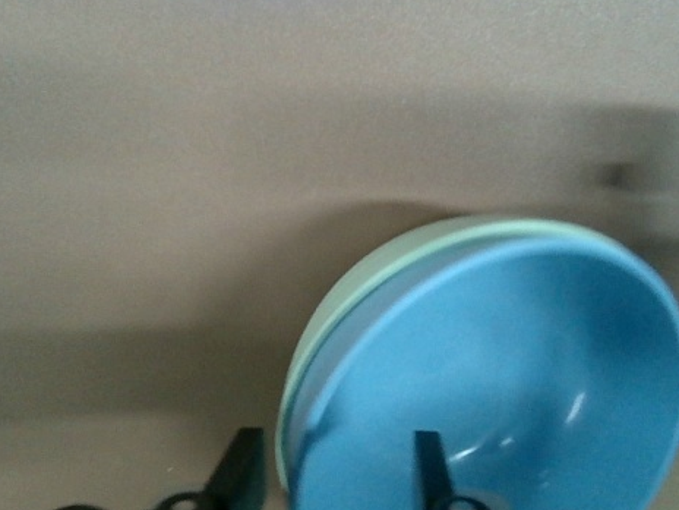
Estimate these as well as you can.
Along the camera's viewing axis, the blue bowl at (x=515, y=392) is 0.22 m out.
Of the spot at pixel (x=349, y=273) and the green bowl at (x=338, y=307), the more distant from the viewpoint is the spot at pixel (x=349, y=273).
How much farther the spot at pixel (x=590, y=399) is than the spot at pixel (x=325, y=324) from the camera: 0.04 m.
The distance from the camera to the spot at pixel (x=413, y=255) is 0.16 m.
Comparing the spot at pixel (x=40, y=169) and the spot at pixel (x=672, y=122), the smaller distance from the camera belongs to the spot at pixel (x=40, y=169).
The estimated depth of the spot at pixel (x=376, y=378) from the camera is 0.21 m.
